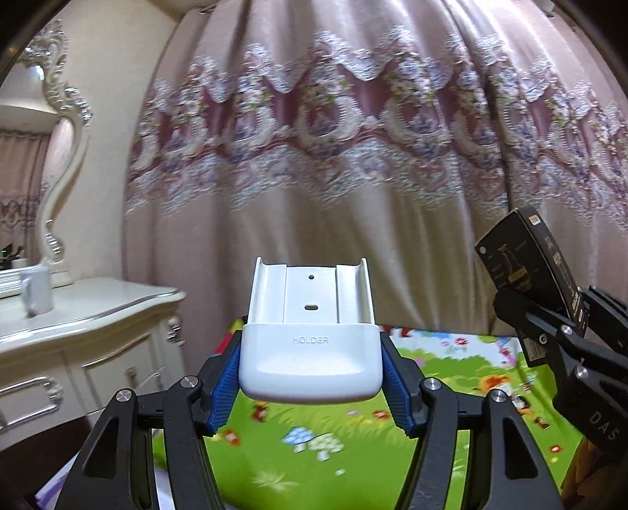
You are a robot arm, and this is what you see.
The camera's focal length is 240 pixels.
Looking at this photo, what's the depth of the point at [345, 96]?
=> 57.4 cm
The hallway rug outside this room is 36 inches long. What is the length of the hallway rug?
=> 36 inches
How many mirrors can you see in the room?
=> One mirror
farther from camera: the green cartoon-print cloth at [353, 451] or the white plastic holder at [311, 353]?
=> the green cartoon-print cloth
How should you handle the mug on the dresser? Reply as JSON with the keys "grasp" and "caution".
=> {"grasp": "hold it by the handle or around the body", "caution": "keep it upright and grip gently, as it may break or hold liquid"}
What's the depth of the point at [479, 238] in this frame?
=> 59.0 cm
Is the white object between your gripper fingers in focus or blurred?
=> In focus
